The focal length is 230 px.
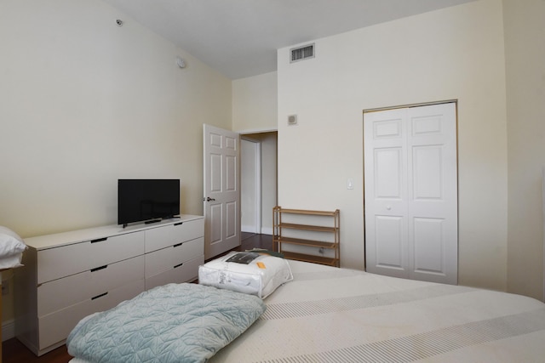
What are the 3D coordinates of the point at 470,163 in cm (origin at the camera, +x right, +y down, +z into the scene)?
(201, -18, 237)

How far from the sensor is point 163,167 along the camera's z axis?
9.82 feet

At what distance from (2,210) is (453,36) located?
4320mm

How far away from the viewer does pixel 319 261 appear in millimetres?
2896

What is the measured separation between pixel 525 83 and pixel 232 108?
3.69m

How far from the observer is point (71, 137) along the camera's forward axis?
2107 mm

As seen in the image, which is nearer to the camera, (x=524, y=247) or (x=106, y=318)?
(x=106, y=318)

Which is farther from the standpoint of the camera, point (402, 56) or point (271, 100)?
point (271, 100)

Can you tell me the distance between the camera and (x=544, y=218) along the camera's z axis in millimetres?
1650

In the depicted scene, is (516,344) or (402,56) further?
(402,56)

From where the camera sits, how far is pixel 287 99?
3.19m

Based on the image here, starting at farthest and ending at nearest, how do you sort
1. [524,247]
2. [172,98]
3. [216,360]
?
[172,98] > [524,247] > [216,360]

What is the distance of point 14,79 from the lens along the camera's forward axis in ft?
5.89

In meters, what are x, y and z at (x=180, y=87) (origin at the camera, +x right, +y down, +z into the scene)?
(-1.27, -1.32, 3.24)

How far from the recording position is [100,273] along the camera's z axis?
189cm

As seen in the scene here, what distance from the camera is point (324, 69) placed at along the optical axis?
2.96 m

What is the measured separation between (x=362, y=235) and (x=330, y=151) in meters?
1.08

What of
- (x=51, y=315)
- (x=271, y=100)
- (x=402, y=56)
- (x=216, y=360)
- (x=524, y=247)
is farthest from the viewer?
(x=271, y=100)

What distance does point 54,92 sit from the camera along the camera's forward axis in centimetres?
201

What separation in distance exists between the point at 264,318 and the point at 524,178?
2.47 metres

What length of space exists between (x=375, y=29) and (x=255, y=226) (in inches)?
158

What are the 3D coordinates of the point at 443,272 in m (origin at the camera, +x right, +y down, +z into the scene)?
(1.81, 0.97, 2.47)

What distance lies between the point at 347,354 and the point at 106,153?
2.65 meters
